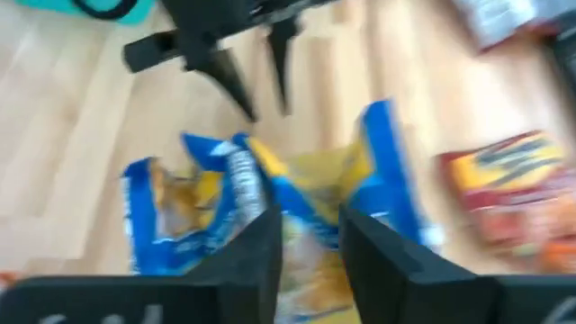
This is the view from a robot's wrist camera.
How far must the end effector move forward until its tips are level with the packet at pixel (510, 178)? About 0.17 m.
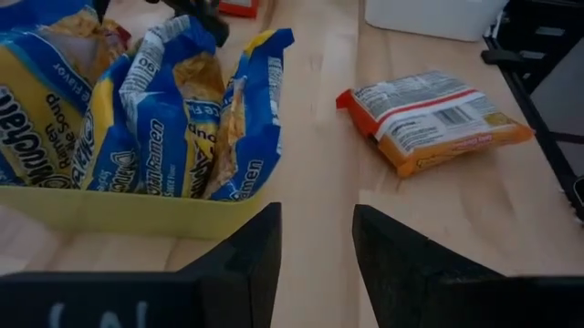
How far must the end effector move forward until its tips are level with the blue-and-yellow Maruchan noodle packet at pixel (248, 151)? About 0.04 m.
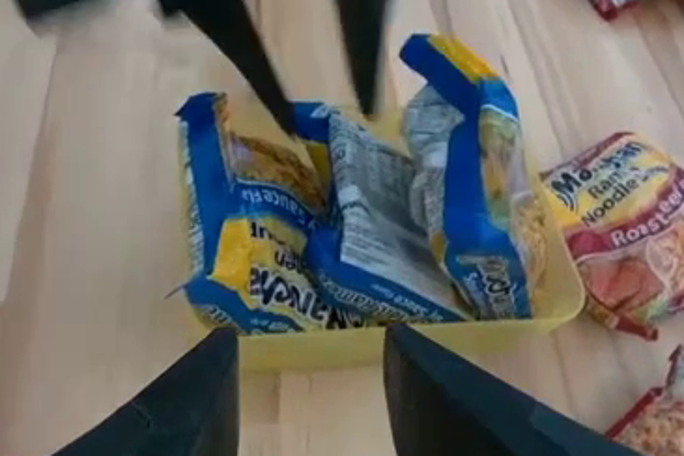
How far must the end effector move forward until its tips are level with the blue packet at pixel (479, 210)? About 0.13 m.
